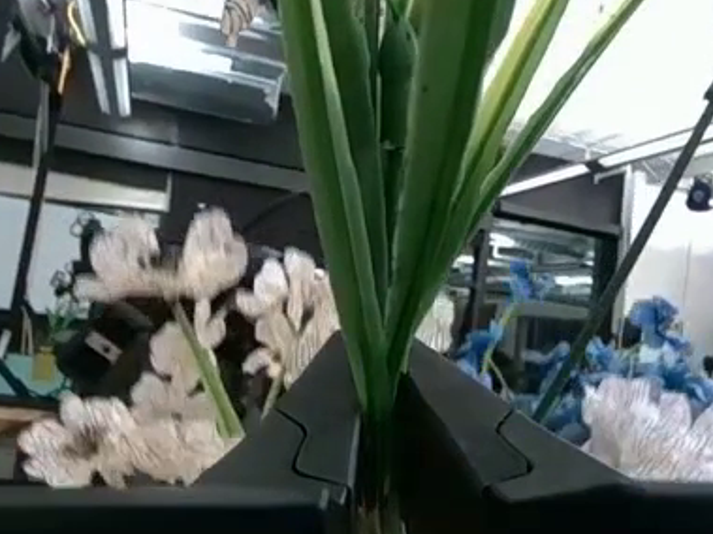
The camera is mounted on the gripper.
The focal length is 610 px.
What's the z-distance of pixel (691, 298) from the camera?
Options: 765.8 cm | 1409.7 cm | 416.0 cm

416.0 cm

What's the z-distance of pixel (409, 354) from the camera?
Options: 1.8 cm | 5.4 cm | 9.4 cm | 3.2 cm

9.4 cm

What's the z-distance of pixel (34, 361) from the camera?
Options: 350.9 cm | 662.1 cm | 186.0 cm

186.0 cm

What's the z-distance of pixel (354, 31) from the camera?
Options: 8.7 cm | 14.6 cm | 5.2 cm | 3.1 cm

8.7 cm

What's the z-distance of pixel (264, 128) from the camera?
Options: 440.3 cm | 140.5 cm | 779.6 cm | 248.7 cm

440.3 cm

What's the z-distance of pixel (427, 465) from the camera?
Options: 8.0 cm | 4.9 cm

8.0 cm

